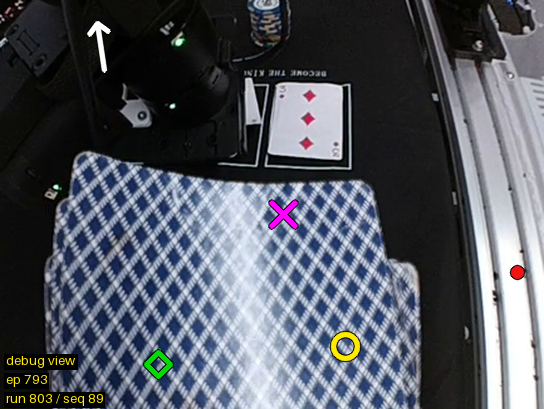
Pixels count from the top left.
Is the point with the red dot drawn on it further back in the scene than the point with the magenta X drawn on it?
Yes.
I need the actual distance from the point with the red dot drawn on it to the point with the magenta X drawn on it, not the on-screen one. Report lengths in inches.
11.4 inches.
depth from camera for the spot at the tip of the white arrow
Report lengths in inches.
5.5 inches.
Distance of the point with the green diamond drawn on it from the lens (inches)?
2.4 inches.
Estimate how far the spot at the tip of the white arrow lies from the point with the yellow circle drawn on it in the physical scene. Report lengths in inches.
5.5 inches.
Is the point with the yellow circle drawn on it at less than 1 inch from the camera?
No.
